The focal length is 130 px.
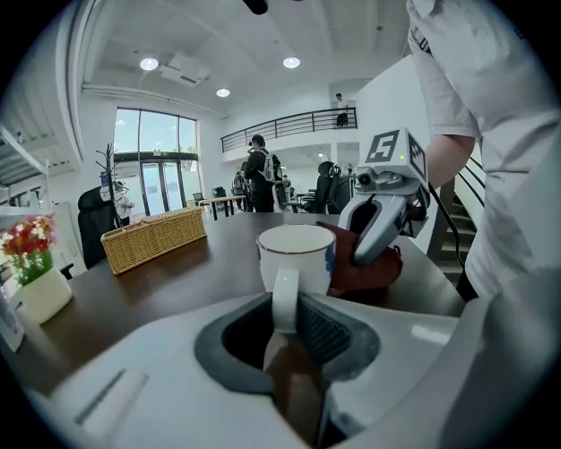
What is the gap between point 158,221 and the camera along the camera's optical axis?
0.937ft

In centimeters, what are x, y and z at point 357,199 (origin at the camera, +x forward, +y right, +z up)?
(19.3, 12.0, 3.9)

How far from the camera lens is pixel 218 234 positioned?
444mm

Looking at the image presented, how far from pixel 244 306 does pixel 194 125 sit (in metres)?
7.563

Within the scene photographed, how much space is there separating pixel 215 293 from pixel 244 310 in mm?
143

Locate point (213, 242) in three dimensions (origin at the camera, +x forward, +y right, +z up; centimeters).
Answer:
(37.6, -20.0, -5.4)

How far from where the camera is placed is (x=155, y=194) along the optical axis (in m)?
3.934

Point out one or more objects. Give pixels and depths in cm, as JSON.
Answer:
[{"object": "mug", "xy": [296, 258], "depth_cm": 10.8}, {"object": "cloth", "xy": [373, 266], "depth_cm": 14.4}]

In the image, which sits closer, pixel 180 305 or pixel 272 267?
pixel 272 267

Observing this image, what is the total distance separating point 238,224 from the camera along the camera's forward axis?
0.560 m

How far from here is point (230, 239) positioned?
0.393 m

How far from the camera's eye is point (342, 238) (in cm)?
14.3

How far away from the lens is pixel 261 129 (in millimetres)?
4849

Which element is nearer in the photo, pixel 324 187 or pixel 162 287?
pixel 162 287

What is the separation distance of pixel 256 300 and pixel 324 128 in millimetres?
5354

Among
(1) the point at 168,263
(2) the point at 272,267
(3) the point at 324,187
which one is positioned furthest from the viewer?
(3) the point at 324,187

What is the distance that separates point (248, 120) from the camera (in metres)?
4.946

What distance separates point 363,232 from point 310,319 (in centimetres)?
11.9
